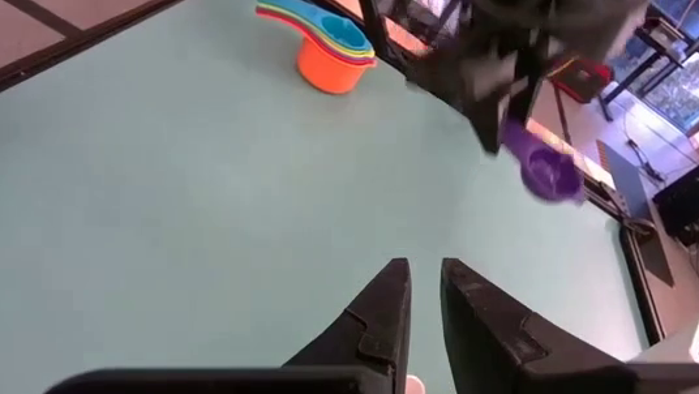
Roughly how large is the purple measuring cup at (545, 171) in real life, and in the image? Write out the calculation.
Actual span ≈ 7.4 cm
Edges: (504, 145), (583, 194)
Span in the image = √((583 − 504)² + (194 − 145)²) = 93 px
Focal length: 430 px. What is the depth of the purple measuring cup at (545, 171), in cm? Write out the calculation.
Depth = focal length × actual span ÷ span in the image = 430 × 7.4 ÷ 93 = 34.2 cm
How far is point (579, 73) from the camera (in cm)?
403.0
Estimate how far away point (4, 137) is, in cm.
29.6
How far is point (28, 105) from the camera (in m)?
0.32
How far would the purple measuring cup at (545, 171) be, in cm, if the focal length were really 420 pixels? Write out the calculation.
Depth = focal length × actual span ÷ span in the image = 420 × 7.4 ÷ 93 = 33.4 cm
